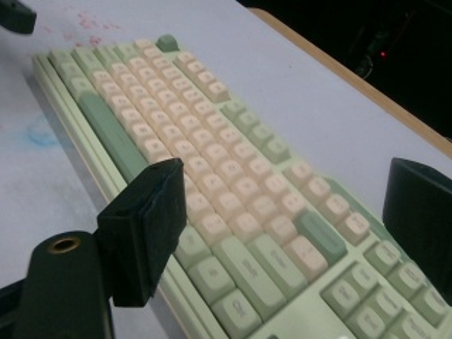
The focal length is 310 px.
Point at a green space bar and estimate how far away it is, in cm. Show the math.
Pixel: (120, 147)
Edges: (102, 140), (122, 127)
Size in pixels = sqrt((122 - 102)^2 + (140 - 127)^2) = 24 px
Physical size: about 1.7 cm
Depth = focal length * physical size / size in pixels = 310 * 1.7 / 24 = 22.0 cm
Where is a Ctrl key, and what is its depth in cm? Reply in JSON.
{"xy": [238, 315], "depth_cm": 15.5}
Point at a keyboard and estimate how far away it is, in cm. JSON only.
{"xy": [288, 267], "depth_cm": 18.1}
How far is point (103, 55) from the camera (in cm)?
28.1
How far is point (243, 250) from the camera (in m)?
0.18
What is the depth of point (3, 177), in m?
0.20
